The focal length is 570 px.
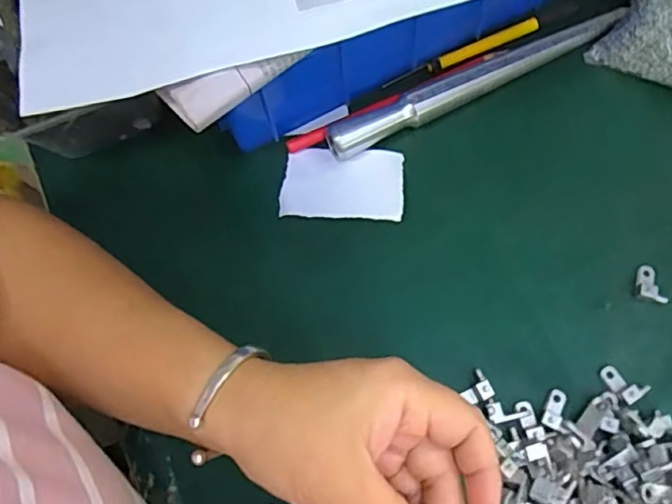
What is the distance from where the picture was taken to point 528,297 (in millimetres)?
351

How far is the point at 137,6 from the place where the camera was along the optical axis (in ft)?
1.07

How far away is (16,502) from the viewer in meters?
0.20

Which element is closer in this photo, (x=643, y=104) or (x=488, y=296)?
(x=488, y=296)

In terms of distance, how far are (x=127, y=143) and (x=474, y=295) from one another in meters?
0.26

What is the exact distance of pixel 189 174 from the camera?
1.327 ft

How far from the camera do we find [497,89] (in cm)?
40.3

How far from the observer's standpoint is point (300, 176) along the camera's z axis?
393 millimetres

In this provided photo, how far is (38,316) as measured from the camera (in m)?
0.28

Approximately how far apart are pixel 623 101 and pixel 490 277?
0.547 feet

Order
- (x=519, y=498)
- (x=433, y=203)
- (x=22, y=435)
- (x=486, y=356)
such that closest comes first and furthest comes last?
1. (x=22, y=435)
2. (x=519, y=498)
3. (x=486, y=356)
4. (x=433, y=203)

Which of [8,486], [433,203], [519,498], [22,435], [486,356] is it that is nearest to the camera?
[8,486]

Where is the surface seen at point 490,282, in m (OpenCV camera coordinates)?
(0.098, 0.019, 0.358)

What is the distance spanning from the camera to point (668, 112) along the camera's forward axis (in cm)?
39.0

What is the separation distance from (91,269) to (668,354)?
0.33m

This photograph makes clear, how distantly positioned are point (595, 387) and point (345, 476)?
0.577 ft

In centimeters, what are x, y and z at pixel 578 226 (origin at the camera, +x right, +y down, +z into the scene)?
(15.9, -1.7, 36.5)

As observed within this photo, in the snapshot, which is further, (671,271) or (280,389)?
(671,271)

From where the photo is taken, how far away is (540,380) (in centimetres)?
32.7

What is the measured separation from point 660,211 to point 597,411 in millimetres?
143

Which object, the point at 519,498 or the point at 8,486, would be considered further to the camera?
the point at 519,498

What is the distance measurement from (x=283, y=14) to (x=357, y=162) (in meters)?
0.11

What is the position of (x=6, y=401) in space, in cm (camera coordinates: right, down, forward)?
(-12.5, 5.7, 22.7)
